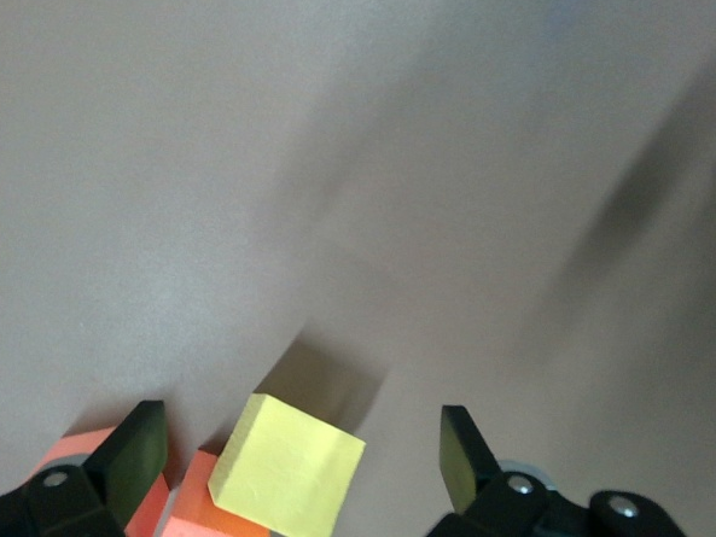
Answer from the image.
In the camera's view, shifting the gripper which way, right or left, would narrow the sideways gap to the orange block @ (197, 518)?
left

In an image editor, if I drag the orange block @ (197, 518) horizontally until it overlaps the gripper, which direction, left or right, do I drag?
right

